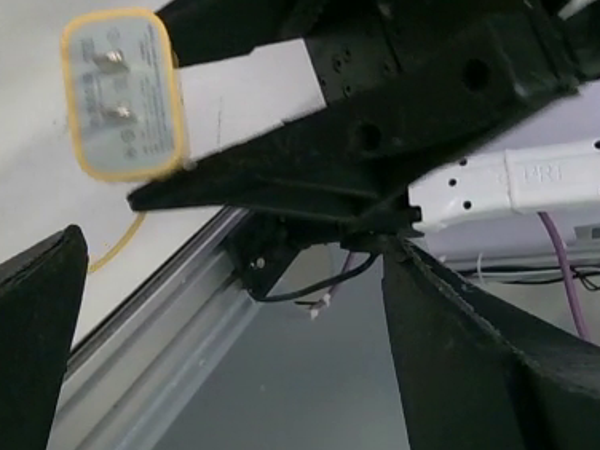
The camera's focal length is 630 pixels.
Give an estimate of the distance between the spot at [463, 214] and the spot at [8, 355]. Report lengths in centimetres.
46.0 centimetres.
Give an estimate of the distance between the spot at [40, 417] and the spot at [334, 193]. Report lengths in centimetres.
11.9 centimetres.
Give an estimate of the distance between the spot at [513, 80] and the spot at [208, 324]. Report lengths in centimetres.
43.5 centimetres.
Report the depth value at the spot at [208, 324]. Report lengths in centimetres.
53.3 centimetres.
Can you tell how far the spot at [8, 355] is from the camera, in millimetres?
103 millimetres.
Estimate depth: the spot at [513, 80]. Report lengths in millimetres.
132 millimetres.
